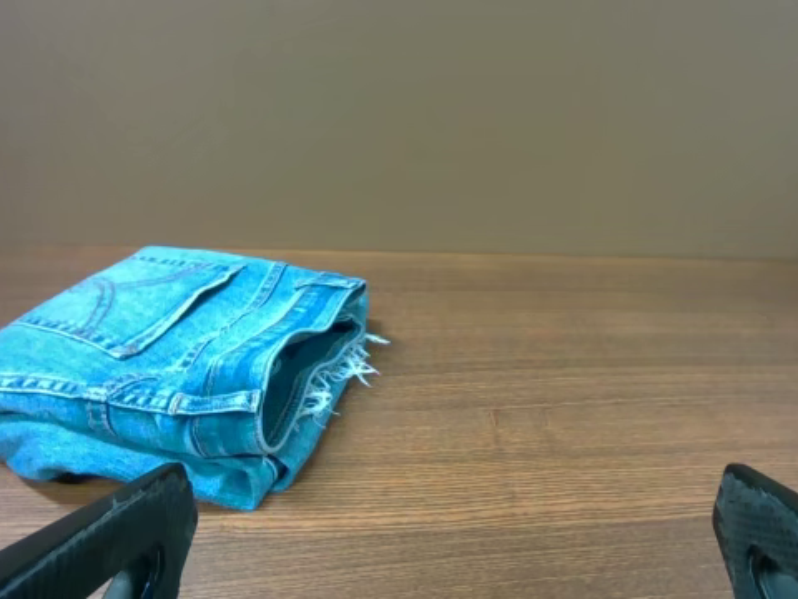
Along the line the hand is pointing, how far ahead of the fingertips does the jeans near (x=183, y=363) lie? Approx. 8.0 in.
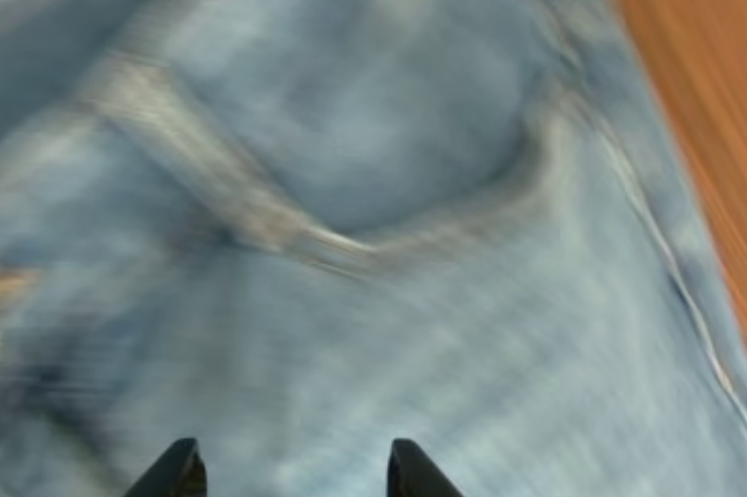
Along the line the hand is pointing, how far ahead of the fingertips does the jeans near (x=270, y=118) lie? Approx. 3.8 in.
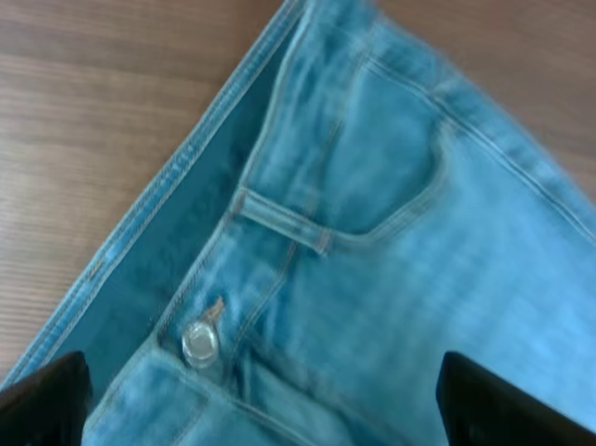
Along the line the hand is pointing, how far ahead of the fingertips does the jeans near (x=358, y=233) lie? Approx. 5.0 in.
